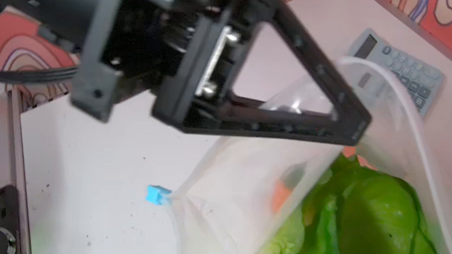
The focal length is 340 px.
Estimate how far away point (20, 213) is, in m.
0.480
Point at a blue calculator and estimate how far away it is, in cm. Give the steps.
Position in the image: (419, 76)
Opposite edges: (361, 35), (435, 97)
Span in the image = sqrt((435 - 361)^2 + (97 - 35)^2) = 97 px
Real span: about 14.9 cm
Distance from the camera = focal length * real span / span in the image = 340 * 14.9 / 97 = 52.2 cm
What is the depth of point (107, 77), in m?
0.103
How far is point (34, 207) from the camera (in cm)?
48.6
